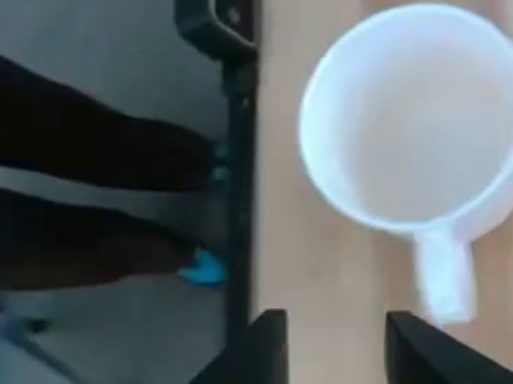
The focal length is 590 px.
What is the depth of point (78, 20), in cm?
151.9
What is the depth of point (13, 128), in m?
0.82
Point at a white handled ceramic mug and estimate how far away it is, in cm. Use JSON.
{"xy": [415, 122], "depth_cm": 28.1}
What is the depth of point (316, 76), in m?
0.23
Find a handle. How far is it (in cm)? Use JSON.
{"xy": [443, 253], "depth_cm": 21.4}
